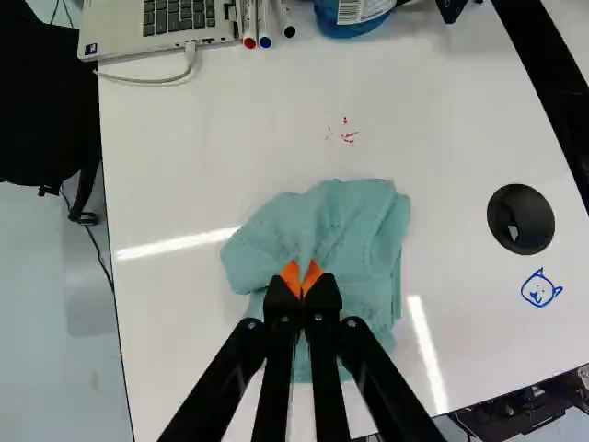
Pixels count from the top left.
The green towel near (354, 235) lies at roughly 0.210 m from the camera.
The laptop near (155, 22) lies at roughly 0.301 m from the camera.
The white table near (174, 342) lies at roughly 0.248 m from the camera.
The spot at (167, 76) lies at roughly 0.301 m from the camera.
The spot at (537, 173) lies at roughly 0.280 m from the camera.
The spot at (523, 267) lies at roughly 0.261 m from the camera.
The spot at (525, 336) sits 0.248 m from the camera.
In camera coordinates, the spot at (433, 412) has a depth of 0.235 m.
